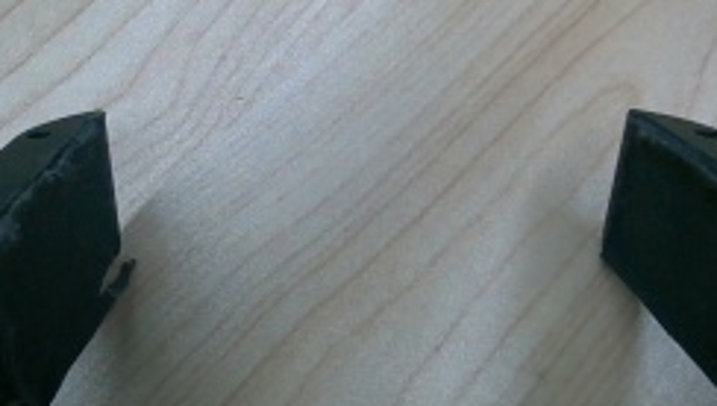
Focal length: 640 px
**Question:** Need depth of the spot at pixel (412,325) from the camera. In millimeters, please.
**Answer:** ~98 mm

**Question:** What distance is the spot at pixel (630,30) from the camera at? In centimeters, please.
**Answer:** ~12.1 cm

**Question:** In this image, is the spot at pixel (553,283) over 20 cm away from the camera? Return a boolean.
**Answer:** false

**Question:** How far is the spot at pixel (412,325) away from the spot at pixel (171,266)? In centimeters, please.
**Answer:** ~3.8 cm

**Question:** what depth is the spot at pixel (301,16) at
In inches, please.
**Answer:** ~4.6 in

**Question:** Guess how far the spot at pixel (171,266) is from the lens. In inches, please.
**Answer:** ~3.9 in

